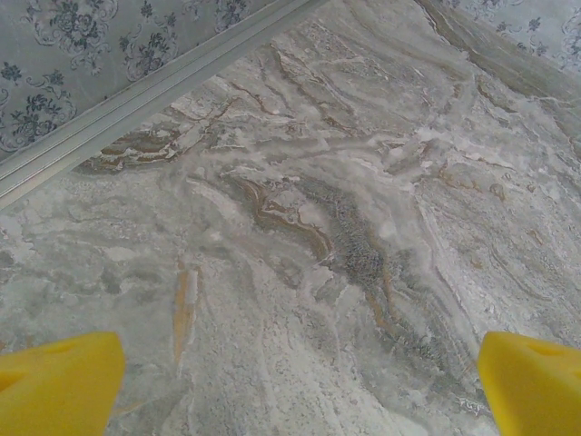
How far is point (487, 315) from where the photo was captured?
0.738 feet

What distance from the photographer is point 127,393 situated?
0.168m

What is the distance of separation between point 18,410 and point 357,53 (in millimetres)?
349

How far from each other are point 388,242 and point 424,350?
2.75 inches

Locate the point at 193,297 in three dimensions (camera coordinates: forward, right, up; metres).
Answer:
(0.196, -0.056, -0.043)

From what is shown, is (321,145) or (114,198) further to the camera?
(321,145)

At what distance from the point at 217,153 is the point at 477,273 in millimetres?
195

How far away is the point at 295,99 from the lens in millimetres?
287

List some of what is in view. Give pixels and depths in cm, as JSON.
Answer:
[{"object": "marble table", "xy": [345, 181], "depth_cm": 25.6}]

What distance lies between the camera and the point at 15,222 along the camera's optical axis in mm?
197

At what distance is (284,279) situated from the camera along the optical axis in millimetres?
211

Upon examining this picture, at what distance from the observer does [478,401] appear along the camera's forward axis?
0.198m

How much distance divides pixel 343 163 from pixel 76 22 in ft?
0.697

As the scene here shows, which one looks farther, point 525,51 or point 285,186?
point 525,51

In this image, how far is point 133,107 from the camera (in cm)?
25.2

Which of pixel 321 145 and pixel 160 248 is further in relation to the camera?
pixel 321 145

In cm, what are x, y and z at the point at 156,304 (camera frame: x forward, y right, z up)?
(19.0, -7.4, -4.6)

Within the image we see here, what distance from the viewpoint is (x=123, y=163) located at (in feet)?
0.750
